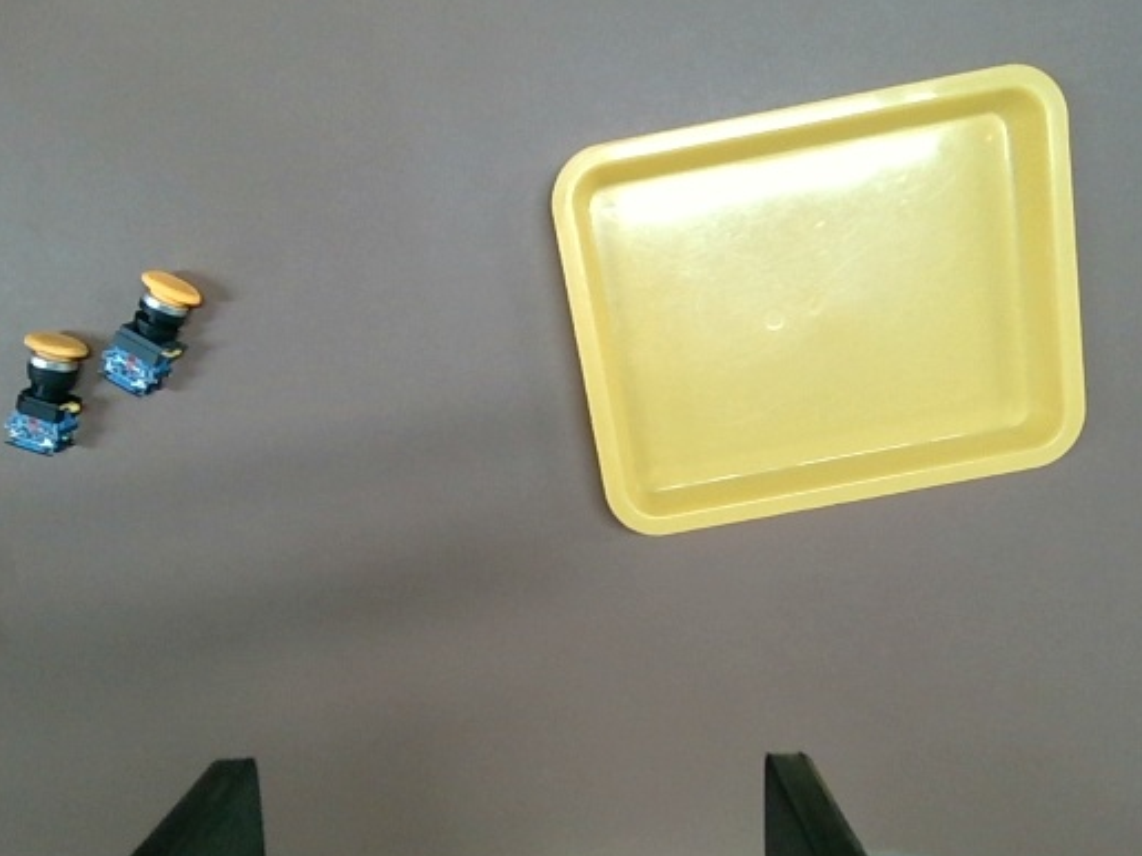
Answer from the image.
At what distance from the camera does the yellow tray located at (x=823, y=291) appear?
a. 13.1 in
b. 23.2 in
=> b.
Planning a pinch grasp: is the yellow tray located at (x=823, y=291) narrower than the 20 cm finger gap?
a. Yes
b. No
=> b.
